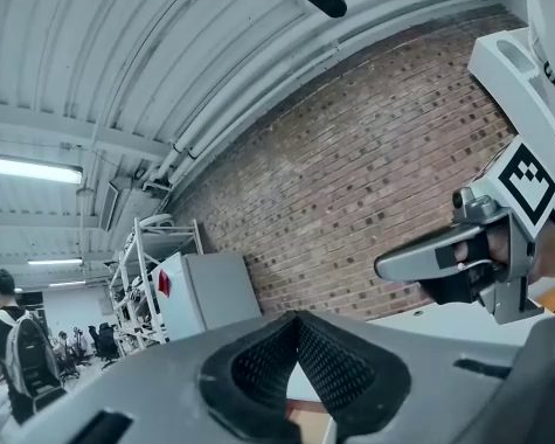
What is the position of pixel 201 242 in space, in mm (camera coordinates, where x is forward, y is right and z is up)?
(1860, -832, -222)

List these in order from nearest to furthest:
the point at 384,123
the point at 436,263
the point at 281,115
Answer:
the point at 436,263
the point at 384,123
the point at 281,115

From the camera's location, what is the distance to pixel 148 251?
1.691 m

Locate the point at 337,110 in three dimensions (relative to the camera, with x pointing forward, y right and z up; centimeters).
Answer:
(110.1, 41.6, 80.6)

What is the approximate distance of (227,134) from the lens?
1636 millimetres

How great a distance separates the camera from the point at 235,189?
1600mm

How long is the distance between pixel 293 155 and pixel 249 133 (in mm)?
572

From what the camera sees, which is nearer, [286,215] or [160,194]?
[286,215]

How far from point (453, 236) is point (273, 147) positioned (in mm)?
1426

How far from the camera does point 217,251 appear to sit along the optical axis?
1.704 meters

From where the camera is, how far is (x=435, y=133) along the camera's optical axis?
0.755 m

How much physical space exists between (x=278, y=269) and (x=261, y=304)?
14.55 inches

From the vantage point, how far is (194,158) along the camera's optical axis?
162.2cm

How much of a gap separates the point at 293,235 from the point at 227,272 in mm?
550

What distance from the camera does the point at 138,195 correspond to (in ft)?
6.191

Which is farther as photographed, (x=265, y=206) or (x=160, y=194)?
(x=160, y=194)

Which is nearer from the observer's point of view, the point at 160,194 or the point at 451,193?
the point at 451,193

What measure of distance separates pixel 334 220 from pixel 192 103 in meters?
1.711

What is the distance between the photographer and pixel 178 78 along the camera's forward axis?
117.7 cm

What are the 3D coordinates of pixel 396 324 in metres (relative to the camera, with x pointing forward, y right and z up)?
(0.742, 0.628, -0.551)

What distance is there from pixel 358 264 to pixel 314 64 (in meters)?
1.496

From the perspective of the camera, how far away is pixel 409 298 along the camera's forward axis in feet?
2.691

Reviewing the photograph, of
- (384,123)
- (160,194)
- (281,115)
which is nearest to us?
(384,123)
